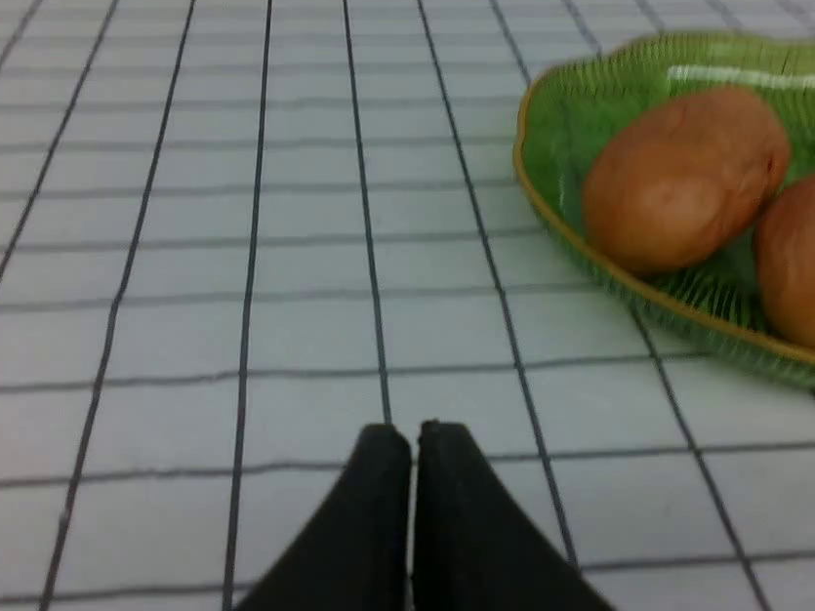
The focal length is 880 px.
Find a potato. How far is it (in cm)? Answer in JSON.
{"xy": [686, 175], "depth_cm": 31.1}
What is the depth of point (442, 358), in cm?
31.3
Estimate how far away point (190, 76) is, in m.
0.471
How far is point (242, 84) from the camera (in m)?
0.468
